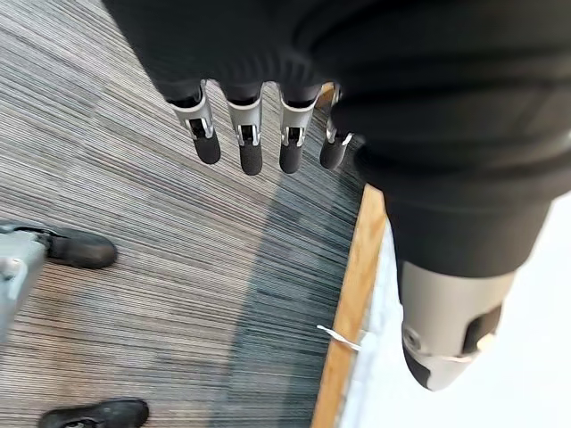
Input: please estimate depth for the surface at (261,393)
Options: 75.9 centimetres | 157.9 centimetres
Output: 75.9 centimetres
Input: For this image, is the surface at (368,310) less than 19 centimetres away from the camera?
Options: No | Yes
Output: No
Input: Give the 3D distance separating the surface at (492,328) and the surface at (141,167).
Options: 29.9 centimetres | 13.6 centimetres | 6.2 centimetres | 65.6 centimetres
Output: 65.6 centimetres
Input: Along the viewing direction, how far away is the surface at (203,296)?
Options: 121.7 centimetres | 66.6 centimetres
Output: 66.6 centimetres
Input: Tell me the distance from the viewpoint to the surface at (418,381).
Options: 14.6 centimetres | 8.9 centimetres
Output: 8.9 centimetres
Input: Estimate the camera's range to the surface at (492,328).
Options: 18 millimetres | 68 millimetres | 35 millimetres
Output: 68 millimetres
